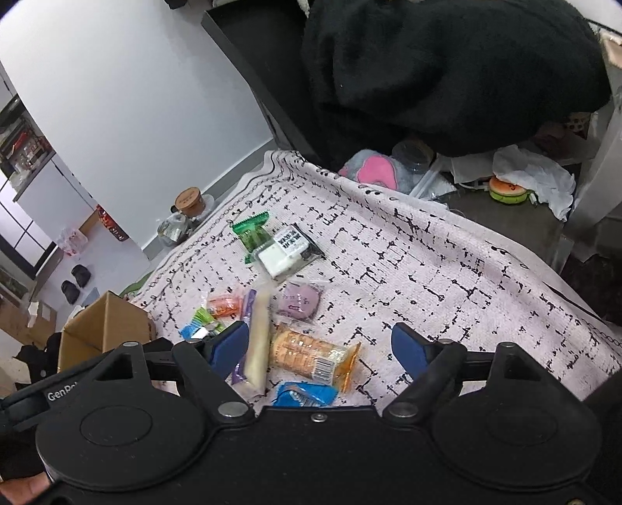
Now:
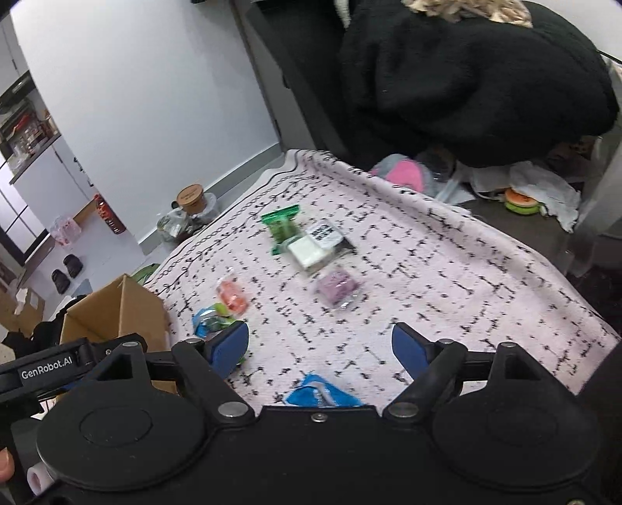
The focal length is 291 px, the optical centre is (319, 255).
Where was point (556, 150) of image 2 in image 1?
[547, 130]
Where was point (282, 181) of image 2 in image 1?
[257, 186]
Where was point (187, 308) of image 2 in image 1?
[171, 318]
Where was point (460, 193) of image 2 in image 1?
[439, 184]
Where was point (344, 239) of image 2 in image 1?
[311, 245]
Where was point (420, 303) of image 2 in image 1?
[386, 310]
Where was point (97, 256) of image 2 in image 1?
[104, 264]
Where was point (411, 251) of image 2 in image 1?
[380, 254]
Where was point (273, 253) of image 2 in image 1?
[246, 261]
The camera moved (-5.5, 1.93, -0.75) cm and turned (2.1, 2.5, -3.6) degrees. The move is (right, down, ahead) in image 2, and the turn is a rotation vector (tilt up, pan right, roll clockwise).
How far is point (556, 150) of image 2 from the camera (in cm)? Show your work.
In image 1: (547, 130)
Lens distortion: too large to triangulate
Estimated depth ≈ 36.6 cm
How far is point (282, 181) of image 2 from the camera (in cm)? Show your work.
In image 1: (257, 186)
Lens distortion: small
With the camera's turn undone = (257, 186) rotated by (-2.1, -2.5, 3.6) degrees = (248, 192)
Parallax in x = 248 - 282 = -34 px
Pixels from centre = 248 - 319 = -71 px
Depth = (focal length · move right - pixels from centre · move ahead) / parallax = (291 · (-5.5) - (-71) · (-0.75)) / (-34) = (-1600.5 - 53.25) / (-34) = -1653.75 / (-34) = 48.6 cm
